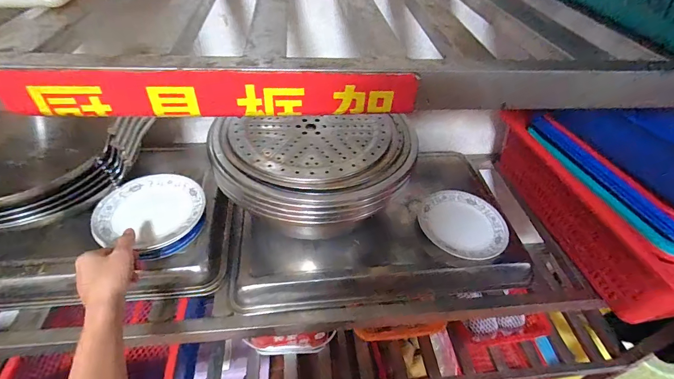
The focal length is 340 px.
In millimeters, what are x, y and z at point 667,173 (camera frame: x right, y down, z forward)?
(732, -36, 759)

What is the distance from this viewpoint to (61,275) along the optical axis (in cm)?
56.1

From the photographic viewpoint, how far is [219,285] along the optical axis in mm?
611

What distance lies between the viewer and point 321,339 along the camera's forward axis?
89.2 cm

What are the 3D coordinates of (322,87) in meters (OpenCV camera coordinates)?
(-0.013, -0.087, 0.291)

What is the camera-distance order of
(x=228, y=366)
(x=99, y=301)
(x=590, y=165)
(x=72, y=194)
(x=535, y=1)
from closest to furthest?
(x=99, y=301) < (x=535, y=1) < (x=72, y=194) < (x=590, y=165) < (x=228, y=366)

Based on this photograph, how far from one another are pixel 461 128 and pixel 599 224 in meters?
0.41

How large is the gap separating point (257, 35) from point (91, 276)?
1.242 feet

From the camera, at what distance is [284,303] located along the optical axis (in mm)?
609

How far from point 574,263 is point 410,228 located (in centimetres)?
33.3

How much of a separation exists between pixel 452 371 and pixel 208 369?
0.84 meters

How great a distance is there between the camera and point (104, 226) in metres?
0.55

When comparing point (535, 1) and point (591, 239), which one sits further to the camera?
point (591, 239)

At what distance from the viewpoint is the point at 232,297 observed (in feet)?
1.96

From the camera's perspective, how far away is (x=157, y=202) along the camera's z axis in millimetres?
600

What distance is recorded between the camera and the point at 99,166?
0.56 metres

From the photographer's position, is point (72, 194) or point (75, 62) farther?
point (72, 194)

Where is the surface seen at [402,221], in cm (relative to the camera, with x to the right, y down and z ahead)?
(13.2, 6.5, 69.0)

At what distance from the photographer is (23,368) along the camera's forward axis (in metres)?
0.73

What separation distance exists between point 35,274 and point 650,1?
0.90 meters

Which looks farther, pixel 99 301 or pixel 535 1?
pixel 535 1

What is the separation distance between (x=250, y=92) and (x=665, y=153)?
2.920 feet

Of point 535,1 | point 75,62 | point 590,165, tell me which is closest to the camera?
point 75,62
